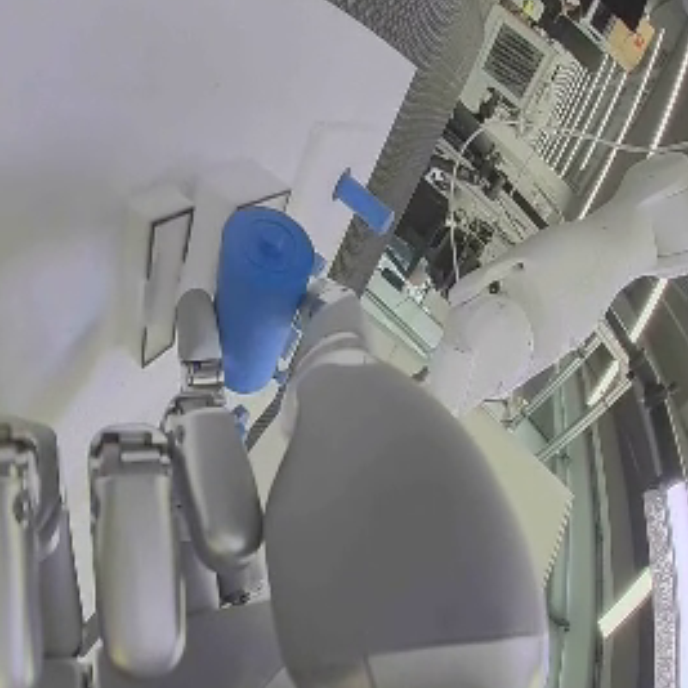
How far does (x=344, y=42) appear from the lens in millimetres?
157

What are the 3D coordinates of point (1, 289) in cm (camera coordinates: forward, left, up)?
(6.1, 8.6, 1.4)

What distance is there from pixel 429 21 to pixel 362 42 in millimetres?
132

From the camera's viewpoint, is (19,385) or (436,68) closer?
(19,385)

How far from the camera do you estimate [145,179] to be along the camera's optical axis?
0.308 ft

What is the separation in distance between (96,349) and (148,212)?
1.91 inches

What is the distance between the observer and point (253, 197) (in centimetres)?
12.6

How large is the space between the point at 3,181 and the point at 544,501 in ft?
5.32

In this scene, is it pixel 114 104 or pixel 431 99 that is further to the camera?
pixel 431 99

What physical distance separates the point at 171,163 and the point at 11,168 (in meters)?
0.05

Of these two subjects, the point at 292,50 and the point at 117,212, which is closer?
the point at 117,212

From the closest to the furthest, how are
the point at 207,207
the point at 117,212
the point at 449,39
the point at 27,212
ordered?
1. the point at 27,212
2. the point at 117,212
3. the point at 207,207
4. the point at 449,39

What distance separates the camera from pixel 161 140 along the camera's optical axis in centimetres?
9.2

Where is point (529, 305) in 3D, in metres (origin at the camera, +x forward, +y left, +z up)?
(0.352, -0.198, 0.036)

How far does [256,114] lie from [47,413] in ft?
0.40

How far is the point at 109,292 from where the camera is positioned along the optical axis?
101 millimetres

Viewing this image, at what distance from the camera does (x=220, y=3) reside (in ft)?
0.28

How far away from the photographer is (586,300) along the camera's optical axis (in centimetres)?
34.5

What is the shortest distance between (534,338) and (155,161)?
1.210 ft

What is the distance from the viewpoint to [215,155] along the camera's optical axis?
0.392 feet

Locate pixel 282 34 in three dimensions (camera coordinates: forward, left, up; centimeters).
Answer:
(11.6, 1.9, 9.6)

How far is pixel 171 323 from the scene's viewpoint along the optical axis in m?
0.13

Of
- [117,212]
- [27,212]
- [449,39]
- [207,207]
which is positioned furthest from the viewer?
[449,39]
